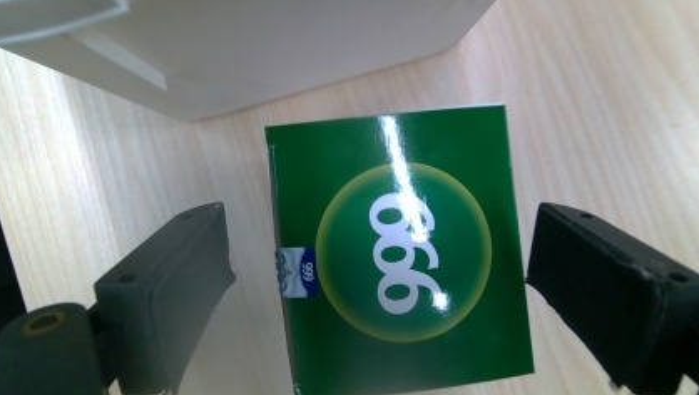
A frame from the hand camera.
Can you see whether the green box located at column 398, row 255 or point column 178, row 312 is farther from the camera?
The green box located at column 398, row 255.
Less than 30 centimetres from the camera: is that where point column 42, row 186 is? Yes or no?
Yes.
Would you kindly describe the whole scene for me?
A green box with a lighter-edged circle and white digits on it lies on a pale wood-grain surface, with a small blue and white seal at its left edge. Two dark gripper fingers are on either side of it, and part of a white or light grey container is at the top.
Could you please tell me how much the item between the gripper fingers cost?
The photo can't show what it cost, so I can't tell.
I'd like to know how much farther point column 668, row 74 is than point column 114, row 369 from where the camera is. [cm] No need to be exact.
13 centimetres.
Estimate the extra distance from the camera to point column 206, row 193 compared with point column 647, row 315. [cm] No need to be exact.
12 centimetres.
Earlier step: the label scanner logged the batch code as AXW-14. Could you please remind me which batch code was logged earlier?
AXW-14
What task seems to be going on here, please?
The gripper seems to be positioned to pick up the green box.
